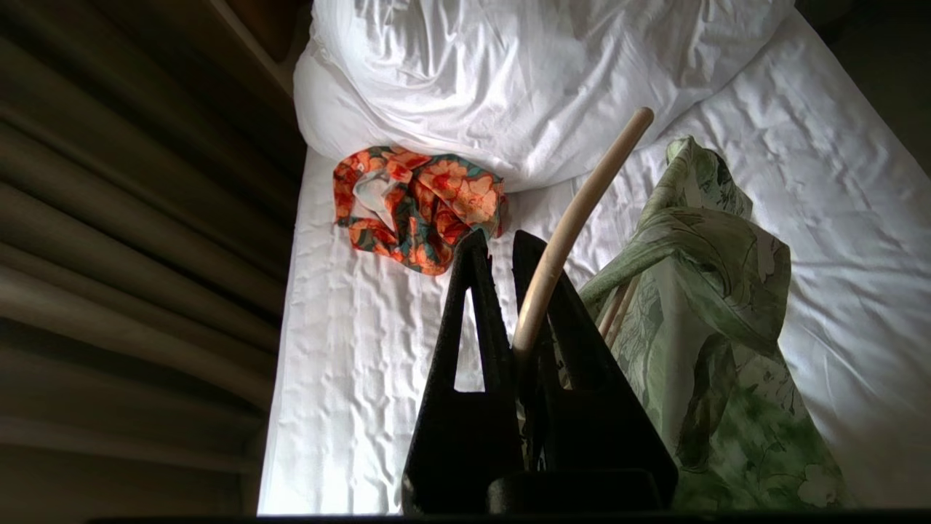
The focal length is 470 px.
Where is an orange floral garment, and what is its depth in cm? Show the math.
Pixel: (444, 201)
Endpoints: (408, 266), (424, 155)
Apparent size = sqrt((424 - 408)^2 + (266 - 155)^2) = 112 px
Physical size ≈ 22.6 cm
Distance from the camera = focal length * physical size / apparent size = 470 * 22.6 / 112 = 94.8 cm
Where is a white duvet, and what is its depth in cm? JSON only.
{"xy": [832, 179], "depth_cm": 69.5}
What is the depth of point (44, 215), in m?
1.21
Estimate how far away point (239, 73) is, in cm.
181.3
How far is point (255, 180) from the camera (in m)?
1.84
